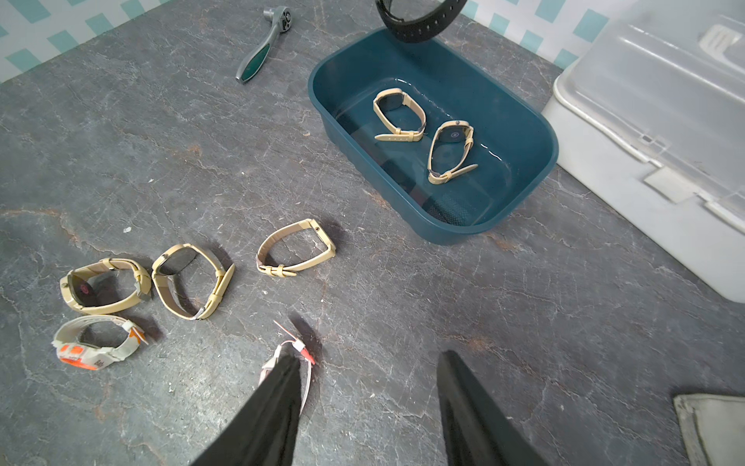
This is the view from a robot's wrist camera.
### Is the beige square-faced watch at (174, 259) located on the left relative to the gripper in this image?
Yes.

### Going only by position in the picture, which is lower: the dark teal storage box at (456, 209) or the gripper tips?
The gripper tips.

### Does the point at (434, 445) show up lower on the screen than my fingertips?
Yes.

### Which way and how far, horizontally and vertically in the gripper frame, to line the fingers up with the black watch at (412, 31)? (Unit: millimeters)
Right: 37 mm, then up: 128 mm.

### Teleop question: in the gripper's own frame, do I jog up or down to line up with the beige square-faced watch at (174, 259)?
Down.

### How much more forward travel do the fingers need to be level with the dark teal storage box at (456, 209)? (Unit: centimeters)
Approx. 20.6 cm.

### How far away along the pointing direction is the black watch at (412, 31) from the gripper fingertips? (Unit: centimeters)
Approx. 20.7 cm.

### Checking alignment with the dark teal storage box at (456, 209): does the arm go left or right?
Right.

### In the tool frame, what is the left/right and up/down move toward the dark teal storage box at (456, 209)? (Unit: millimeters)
Right: 97 mm, then down: 25 mm.

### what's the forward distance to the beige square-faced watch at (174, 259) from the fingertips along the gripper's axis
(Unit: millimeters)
Approx. 150 mm.

